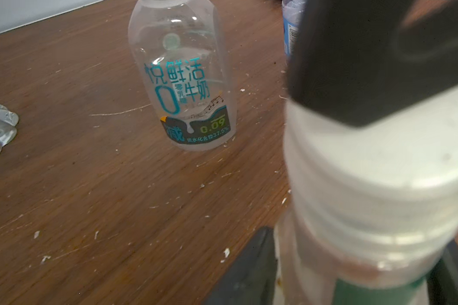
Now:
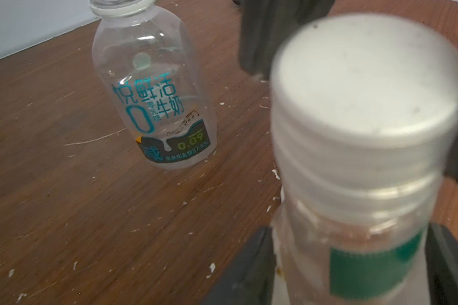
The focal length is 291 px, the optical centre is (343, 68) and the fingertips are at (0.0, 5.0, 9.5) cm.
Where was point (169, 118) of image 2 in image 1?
[195, 101]
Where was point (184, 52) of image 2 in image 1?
[215, 38]
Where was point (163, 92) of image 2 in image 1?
[192, 76]
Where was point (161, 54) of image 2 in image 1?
[193, 38]
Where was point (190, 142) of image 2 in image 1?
[212, 126]
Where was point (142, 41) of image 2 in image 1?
[175, 23]
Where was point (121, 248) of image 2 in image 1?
[140, 223]
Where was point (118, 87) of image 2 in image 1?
[150, 67]
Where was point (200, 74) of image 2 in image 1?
[225, 60]
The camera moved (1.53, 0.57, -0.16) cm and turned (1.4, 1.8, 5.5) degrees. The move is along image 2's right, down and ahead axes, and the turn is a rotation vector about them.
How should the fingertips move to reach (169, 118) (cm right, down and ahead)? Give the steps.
Same point in image 1: (195, 101)
Lens distortion: small
Corrected for the turn = (195, 101) rotated by (-1.4, -1.8, -5.5) degrees = (187, 124)
Disparity in x = 187 − 169 = 18 px
Pixels from centre = 187 − 343 = -156 px
Depth = (focal length × move right − pixels from centre × move ahead) ÷ disparity = (291 × 1.53 − (-156) × (-0.16)) ÷ 18 = (445.23 − 24.96) ÷ 18 = 420.27 ÷ 18 = 23.3 cm
Right of the camera ≈ -14.0 cm
Down from the camera ≈ 3.7 cm
From the fingertips = (right, down, depth) − fingertips = (-14.0, 3.7, 23.3) − (0.0, 5.0, 9.5) = (-14.0, -1.3, 13.8) cm
Between the fingers? no
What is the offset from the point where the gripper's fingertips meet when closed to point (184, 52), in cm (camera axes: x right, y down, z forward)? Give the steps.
Same point in image 1: (215, 38)
Lens distortion: small
Corrected for the turn = (215, 38) rotated by (-1.4, -1.8, -5.5) degrees = (202, 58)
Disparity in x = 202 − 184 = 18 px
Pixels from centre = 202 − 343 = -141 px
Depth = (focal length × move right − pixels from centre × move ahead) ÷ disparity = (291 × 1.53 − (-141) × (-0.16)) ÷ 18 = (445.23 − 22.56) ÷ 18 = 422.67 ÷ 18 = 23.5 cm
Right of the camera = (x − centre x) × depth ÷ focal length = (184 − 343) × 23.5 ÷ 291 = -12.8 cm
Down from the camera = (y − centre y) × depth ÷ focal length = (52 − 68) × 23.5 ÷ 291 = -1.3 cm
From the fingertips = (right, down, depth) − fingertips = (-12.8, -1.3, 23.5) − (0.0, 5.0, 9.5) = (-12.8, -6.3, 14.0) cm
Between the fingers? no
